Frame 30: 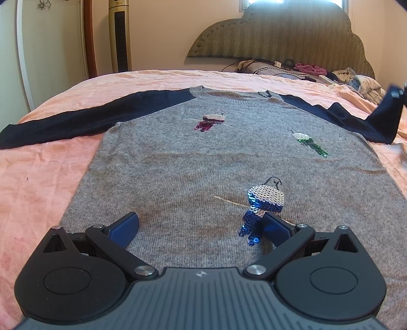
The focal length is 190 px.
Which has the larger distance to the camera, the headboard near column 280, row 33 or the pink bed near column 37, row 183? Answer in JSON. {"result": "headboard"}
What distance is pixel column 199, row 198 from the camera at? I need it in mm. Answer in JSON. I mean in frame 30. {"result_mm": 160}
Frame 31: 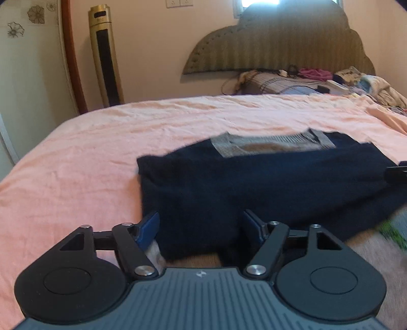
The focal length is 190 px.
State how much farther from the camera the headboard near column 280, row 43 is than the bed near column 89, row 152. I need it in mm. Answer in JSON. {"result_mm": 750}
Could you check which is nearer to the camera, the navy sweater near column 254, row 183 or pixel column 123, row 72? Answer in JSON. {"result": "navy sweater near column 254, row 183"}
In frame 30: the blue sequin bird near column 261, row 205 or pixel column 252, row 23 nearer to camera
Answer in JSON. {"result": "blue sequin bird near column 261, row 205"}
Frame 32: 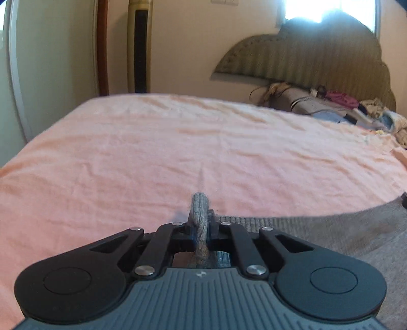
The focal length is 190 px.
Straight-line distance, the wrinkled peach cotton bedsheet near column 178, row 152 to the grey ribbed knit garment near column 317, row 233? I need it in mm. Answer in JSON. {"result_mm": 215}
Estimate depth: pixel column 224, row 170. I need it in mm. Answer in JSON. {"result_mm": 255}
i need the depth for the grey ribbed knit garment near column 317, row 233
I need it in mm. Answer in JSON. {"result_mm": 169}
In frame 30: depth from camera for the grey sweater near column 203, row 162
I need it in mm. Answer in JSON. {"result_mm": 199}
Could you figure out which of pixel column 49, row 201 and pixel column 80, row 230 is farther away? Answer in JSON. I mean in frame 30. {"result": "pixel column 49, row 201"}
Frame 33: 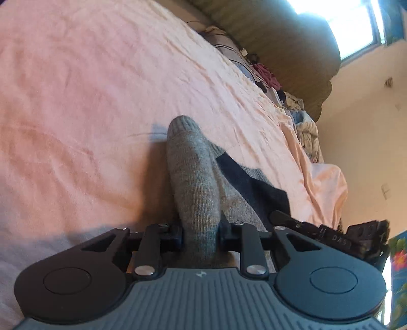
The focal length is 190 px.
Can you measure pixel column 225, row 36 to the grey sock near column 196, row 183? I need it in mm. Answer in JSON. {"result_mm": 1188}
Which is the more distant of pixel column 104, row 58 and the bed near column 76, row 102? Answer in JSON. {"result": "pixel column 104, row 58"}
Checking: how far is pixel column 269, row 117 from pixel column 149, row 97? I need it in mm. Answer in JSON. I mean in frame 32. {"result_mm": 312}
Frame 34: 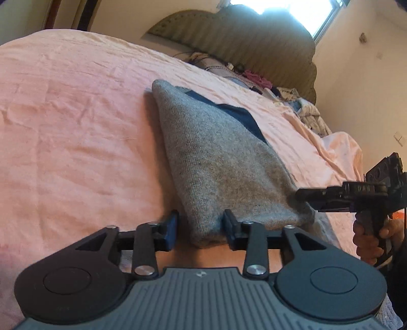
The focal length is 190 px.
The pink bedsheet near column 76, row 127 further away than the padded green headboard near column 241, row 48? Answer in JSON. {"result": false}
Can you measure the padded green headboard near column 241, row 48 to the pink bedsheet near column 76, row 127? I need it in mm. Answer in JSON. {"result_mm": 1545}
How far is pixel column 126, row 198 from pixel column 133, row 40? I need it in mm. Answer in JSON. {"result_mm": 1345}
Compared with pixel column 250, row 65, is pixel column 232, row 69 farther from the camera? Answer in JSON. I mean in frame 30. {"result": true}
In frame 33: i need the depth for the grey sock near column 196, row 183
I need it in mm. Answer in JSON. {"result_mm": 124}
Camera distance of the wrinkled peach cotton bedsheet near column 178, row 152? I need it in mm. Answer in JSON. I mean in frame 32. {"result_mm": 278}
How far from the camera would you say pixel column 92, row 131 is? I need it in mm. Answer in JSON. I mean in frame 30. {"result_mm": 248}
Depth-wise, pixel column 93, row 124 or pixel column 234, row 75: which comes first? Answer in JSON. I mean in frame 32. {"result": "pixel column 93, row 124"}
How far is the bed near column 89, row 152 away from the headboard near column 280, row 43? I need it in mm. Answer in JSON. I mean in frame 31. {"result_mm": 1376}
